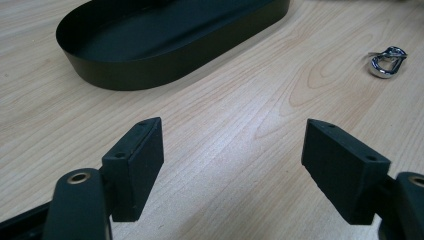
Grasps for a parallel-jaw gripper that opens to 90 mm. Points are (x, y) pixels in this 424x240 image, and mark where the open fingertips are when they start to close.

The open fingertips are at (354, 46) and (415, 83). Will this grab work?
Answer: No

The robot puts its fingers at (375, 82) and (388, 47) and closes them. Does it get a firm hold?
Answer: Yes

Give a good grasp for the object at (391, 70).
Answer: [[378, 88], [387, 43]]

